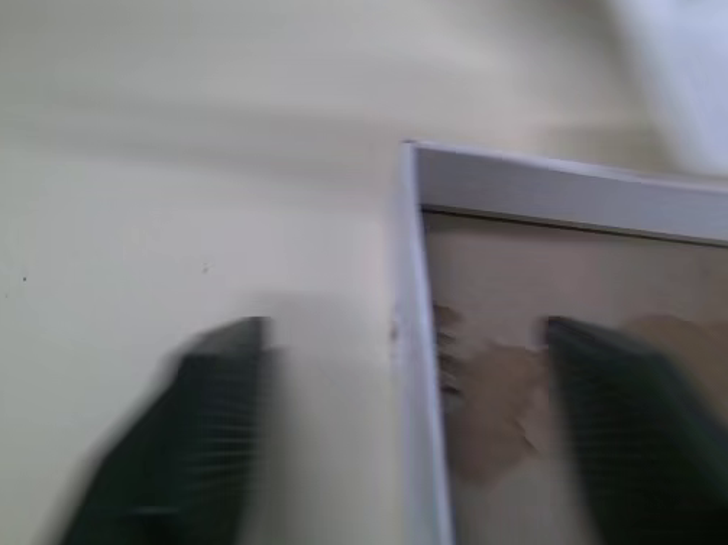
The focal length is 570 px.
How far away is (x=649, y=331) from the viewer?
0.399ft

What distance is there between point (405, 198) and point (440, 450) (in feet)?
0.167

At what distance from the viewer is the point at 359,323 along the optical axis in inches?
4.51

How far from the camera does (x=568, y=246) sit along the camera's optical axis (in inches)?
5.08

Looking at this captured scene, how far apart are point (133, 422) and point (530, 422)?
6.7cm

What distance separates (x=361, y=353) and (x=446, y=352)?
0.017 meters

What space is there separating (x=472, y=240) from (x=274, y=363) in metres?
0.049

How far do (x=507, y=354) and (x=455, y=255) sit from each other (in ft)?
0.077

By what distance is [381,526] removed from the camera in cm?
9.2

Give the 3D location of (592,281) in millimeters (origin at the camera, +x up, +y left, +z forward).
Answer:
(-2, -50, 126)

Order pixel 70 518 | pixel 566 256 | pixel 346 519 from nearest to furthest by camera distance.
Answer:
pixel 70 518
pixel 346 519
pixel 566 256

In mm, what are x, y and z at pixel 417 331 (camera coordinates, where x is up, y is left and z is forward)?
(-10, -9, 100)

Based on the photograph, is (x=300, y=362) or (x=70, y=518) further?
(x=300, y=362)

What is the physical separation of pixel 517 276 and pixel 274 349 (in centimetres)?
5.3

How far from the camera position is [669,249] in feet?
0.449

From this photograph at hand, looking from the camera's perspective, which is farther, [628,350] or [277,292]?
[277,292]

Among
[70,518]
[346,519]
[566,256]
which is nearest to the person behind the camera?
[70,518]

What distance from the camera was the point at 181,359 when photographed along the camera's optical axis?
0.245ft

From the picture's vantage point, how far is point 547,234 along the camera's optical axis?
0.129 m

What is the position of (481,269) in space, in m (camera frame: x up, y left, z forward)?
(0.001, -0.024, 0.119)

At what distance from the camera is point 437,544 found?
79 mm

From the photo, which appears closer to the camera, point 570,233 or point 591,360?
point 591,360

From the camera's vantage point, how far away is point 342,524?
3.60 inches
